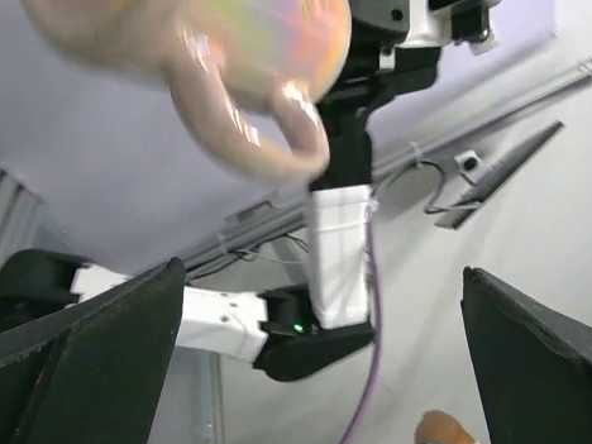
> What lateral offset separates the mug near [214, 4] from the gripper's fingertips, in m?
Left by 0.039m.
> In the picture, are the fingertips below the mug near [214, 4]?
Yes.
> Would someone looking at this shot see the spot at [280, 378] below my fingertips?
Yes.
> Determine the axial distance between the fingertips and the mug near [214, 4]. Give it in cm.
8.4cm.
